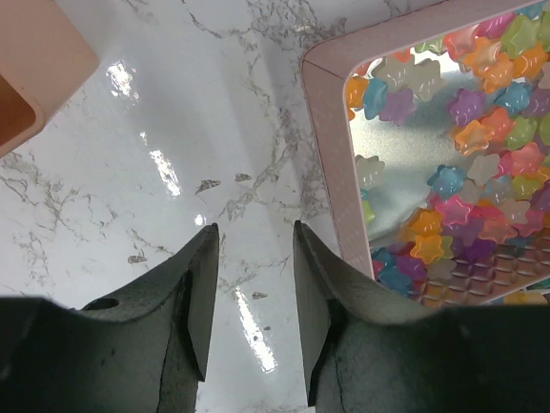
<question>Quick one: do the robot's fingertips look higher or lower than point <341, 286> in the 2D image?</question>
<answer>Higher</answer>
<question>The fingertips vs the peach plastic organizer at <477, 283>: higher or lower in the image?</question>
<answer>Higher</answer>
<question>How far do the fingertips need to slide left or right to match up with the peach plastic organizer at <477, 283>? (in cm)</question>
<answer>14.4 cm right</answer>
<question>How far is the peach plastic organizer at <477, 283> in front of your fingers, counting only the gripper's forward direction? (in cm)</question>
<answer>Around 2.4 cm</answer>
